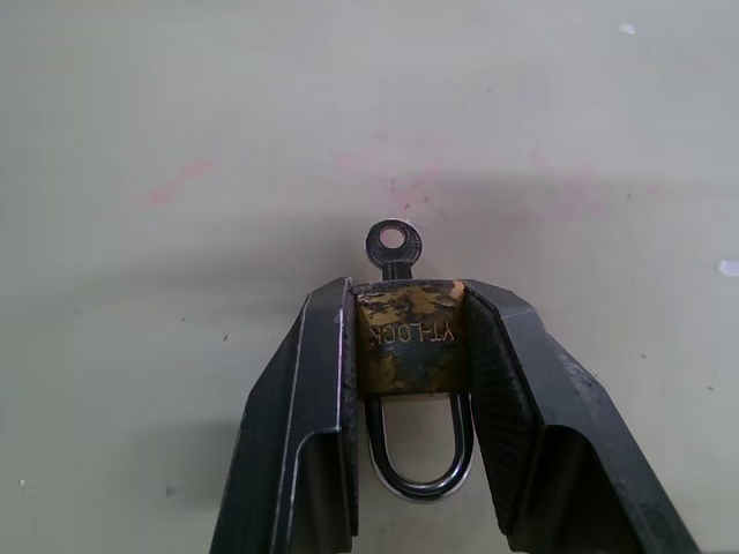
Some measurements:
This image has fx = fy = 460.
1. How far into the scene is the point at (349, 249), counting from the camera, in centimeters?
11.8 centimeters
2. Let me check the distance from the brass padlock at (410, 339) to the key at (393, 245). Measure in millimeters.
30 millimeters
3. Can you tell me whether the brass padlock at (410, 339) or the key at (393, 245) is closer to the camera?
The brass padlock
